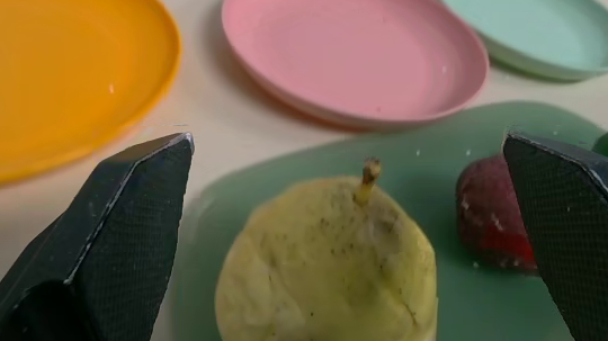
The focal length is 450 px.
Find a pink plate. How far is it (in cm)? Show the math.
Pixel: (349, 45)
Endpoints: (223, 4), (479, 89)
Size in the image = √((479 - 223)² + (89 - 4)²) = 270 px
Actual size ≈ 18.7 cm
Distance = focal length × actual size / size in the image = 450 × 18.7 / 270 = 31.2 cm
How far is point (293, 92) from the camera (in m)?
0.26
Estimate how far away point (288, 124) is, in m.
0.27
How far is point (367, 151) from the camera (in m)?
0.26
